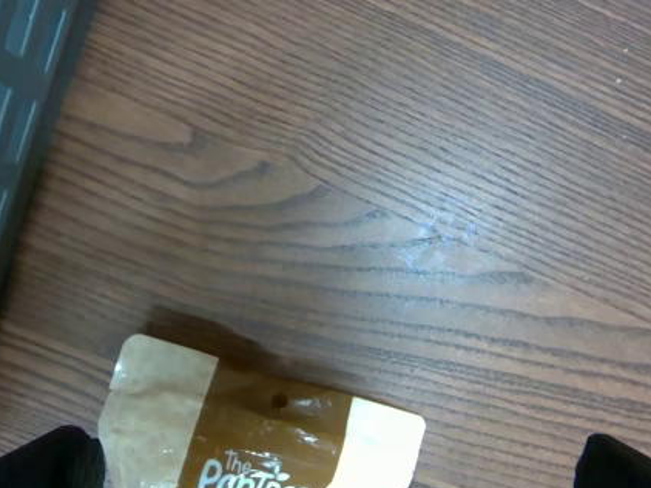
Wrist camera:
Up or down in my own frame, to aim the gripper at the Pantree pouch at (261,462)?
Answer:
down
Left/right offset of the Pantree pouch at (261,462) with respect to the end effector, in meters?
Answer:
0.032 meters to the left
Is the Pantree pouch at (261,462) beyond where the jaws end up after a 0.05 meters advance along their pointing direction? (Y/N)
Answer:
Y
